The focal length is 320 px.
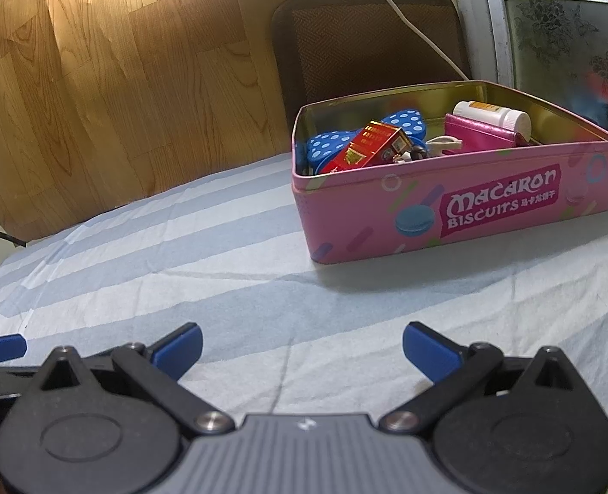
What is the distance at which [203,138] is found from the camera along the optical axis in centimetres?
52.6

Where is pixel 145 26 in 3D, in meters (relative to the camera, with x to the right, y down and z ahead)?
(-0.260, -0.362, 0.386)

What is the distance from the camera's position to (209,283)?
0.258 metres

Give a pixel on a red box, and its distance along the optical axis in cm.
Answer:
[372, 147], 28.5 cm

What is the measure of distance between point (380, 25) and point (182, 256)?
1.574 ft

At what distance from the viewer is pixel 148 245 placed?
349mm

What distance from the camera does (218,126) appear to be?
1.711 ft

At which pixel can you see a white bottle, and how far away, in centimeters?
(492,113), 32.2 centimeters

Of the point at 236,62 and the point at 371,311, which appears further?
the point at 236,62

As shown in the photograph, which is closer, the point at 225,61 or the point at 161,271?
the point at 161,271

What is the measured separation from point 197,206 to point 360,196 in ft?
0.886

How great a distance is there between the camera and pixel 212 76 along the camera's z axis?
46.9 centimetres

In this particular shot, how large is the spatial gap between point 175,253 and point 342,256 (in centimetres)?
17.9

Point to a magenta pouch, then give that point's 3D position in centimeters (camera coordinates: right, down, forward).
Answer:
(479, 132), at (18.1, -12.0, 28.2)

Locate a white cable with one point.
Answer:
(425, 38)

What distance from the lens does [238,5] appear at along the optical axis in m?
0.405

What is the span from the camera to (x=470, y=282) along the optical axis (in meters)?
0.193

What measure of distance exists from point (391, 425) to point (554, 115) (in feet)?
1.286

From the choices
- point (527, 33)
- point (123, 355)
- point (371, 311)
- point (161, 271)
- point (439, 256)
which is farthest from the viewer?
point (527, 33)

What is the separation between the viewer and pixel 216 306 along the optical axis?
0.760 ft

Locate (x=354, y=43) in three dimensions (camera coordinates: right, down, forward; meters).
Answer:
(0.083, -0.340, 0.455)
